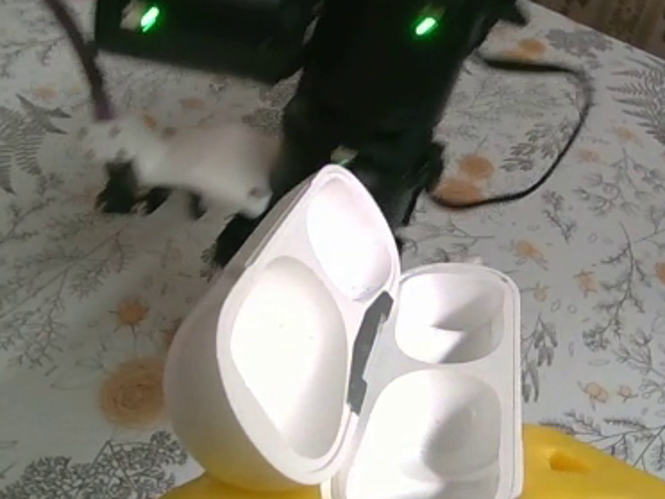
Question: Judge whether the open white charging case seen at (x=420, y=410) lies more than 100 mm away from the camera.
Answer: nope

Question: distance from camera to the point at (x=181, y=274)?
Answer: 44.0 cm

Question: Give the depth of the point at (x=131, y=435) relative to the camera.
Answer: 36.7 cm

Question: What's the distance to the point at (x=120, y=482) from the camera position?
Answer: 35.1 cm

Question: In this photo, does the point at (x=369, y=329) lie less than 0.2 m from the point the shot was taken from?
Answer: yep

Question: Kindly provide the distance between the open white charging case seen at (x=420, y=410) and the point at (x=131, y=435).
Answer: 31.1 cm

